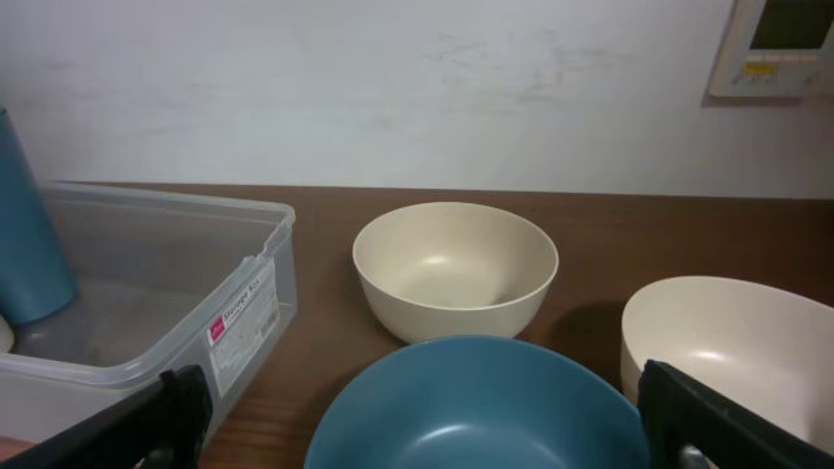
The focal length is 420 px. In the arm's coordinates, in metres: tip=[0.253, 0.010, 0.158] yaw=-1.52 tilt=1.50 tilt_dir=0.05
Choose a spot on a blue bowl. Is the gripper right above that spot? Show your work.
Blue bowl: at (482, 403)
Spot straight below the gripper: below the picture
Offset right in the picture ≈ 0.043 m
Offset up in the picture ≈ 0.113 m
Picture right, in the arm's axes = (cos(yaw), sin(yaw)) = (cos(-1.52), sin(-1.52)) = (0.051, -0.999)
Picture up, in the arm's axes = (-sin(yaw), cos(yaw)) = (0.999, 0.051)
Move = offset right * picture right + offset up * picture up = 0.043 * (0.051, -0.999) + 0.113 * (0.999, 0.051) = (0.115, -0.037) m
Target = tip + move = (0.253, 0.010) + (0.115, -0.037) = (0.368, -0.027) m
Distance to move = sqrt(0.115^2 + (-0.037)^2) = 0.121 m
Lined up (within 0.02 m)? 0.121 >= 0.02, so no
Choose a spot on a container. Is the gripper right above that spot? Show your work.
Container: at (180, 258)
Spot straight below the gripper: below the picture
Offset right in the picture ≈ -0.211 m
Offset up in the picture ≈ 0.253 m
Picture right, in the arm's axes = (cos(yaw), sin(yaw)) = (cos(-1.52), sin(-1.52)) = (0.051, -0.999)
Picture up, in the arm's axes = (-sin(yaw), cos(yaw)) = (0.999, 0.051)
Move = offset right * picture right + offset up * picture up = -0.211 * (0.051, -0.999) + 0.253 * (0.999, 0.051) = (0.242, 0.224) m
Target = tip + move = (0.253, 0.010) + (0.242, 0.224) = (0.495, 0.234) m
Distance to move = sqrt(0.242^2 + 0.224^2) = 0.330 m
Lined up (within 0.02 m)? 0.330 >= 0.02, so no
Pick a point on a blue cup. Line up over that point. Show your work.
Blue cup: at (35, 274)
Spot straight below the gripper: below the picture
Offset right in the picture ≈ -0.322 m
Offset up in the picture ≈ 0.226 m
Picture right, in the arm's axes = (cos(yaw), sin(yaw)) = (cos(-1.52), sin(-1.52)) = (0.051, -0.999)
Picture up, in the arm's axes = (-sin(yaw), cos(yaw)) = (0.999, 0.051)
Move = offset right * picture right + offset up * picture up = -0.322 * (0.051, -0.999) + 0.226 * (0.999, 0.051) = (0.209, 0.333) m
Target = tip + move = (0.253, 0.010) + (0.209, 0.333) = (0.462, 0.343) m
Distance to move = sqrt(0.209^2 + 0.333^2) = 0.393 m
Lined up already (within 0.02 m)? 0.393 >= 0.02, so no
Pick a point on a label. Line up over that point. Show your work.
Label: at (239, 331)
Spot straight below the gripper: below the picture
Offset right in the picture ≈ -0.111 m
Offset up in the picture ≈ 0.137 m
Picture right, in the arm's axes = (cos(yaw), sin(yaw)) = (cos(-1.52), sin(-1.52)) = (0.051, -0.999)
Picture up, in the arm's axes = (-sin(yaw), cos(yaw)) = (0.999, 0.051)
Move = offset right * picture right + offset up * picture up = -0.111 * (0.051, -0.999) + 0.137 * (0.999, 0.051) = (0.131, 0.118) m
Target = tip + move = (0.253, 0.010) + (0.131, 0.118) = (0.384, 0.128) m
Distance to move = sqrt(0.131^2 + 0.118^2) = 0.176 m
Lined up already (within 0.02 m)? 0.176 >= 0.02, so no
